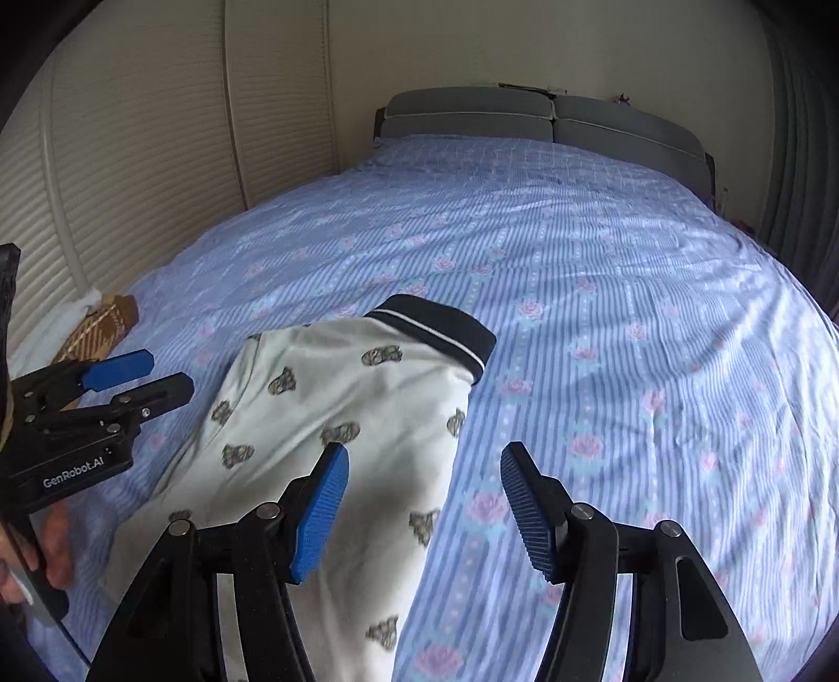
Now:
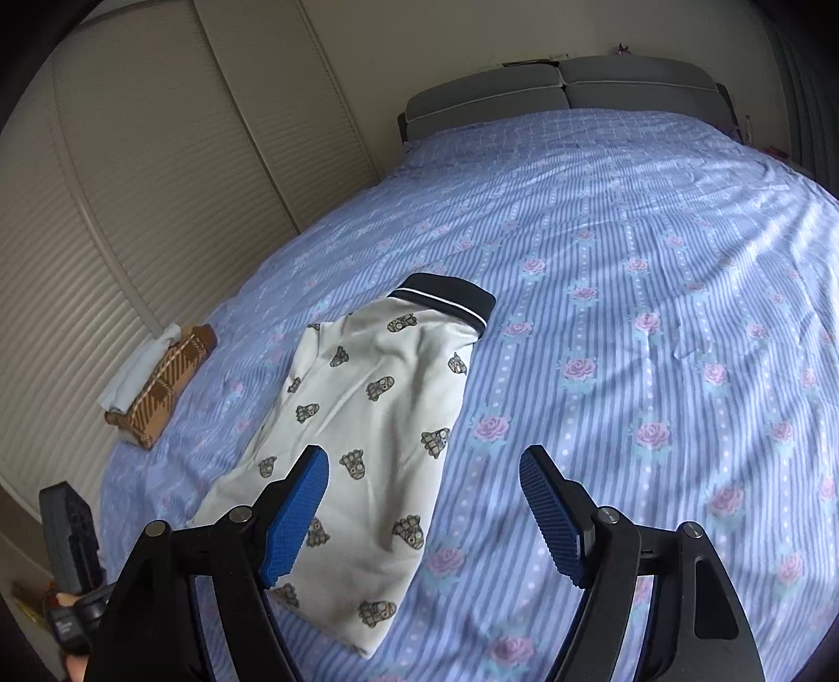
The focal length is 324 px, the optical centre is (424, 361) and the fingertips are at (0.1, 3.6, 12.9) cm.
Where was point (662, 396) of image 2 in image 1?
[665, 484]
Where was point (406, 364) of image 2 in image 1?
[383, 412]
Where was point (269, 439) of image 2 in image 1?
[186, 481]
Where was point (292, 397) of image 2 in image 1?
[219, 431]
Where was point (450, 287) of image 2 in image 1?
[449, 320]
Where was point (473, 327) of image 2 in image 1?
[473, 375]
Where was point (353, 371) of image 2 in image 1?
[305, 406]
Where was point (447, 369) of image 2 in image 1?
[444, 430]
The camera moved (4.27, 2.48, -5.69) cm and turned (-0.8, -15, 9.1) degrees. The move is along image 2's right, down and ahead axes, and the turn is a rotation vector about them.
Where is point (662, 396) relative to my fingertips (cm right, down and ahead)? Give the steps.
Same point in image 1: (665, 484)
Lens distortion: too large to triangulate
Depth: about 15.9 cm
Right of the camera: about 14.7 cm
Down from the camera: about 2.2 cm
Offset = (right, down, depth) - fingertips = (14.7, 2.2, 15.9) - (0.1, 3.6, 12.9) = (14.6, -1.4, 3.0) cm
Would the fingertips close on that exact spot? no
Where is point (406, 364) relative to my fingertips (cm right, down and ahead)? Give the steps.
Same point in image 1: (383, 412)
Lens distortion: small
Corrected for the turn = (383, 412) rotated by (0.8, 15, -9.1) degrees = (476, 407)
Disparity in x = 476 - 406 = 70 px
Pixels from centre = 476 - 424 = 52 px
Depth = (focal length * move right - pixels from centre * move ahead) / disparity = (324 * 4.27 - 52 * (-5.69)) / 70 = (1383.48 - (-295.88)) / 70 = 1679.36 / 70 = 24.0 cm
Right of the camera = (x - centre x) * depth / focal length = (406 - 424) * 24.0 / 324 = -1.3 cm
Down from the camera = (y - centre y) * depth / focal length = (364 - 361) * 24.0 / 324 = 0.2 cm
Offset = (right, down, depth) - fingertips = (-1.3, 0.2, 24.0) - (0.1, 3.6, 12.9) = (-1.4, -3.4, 11.1) cm
Would the fingertips close on that exact spot? no
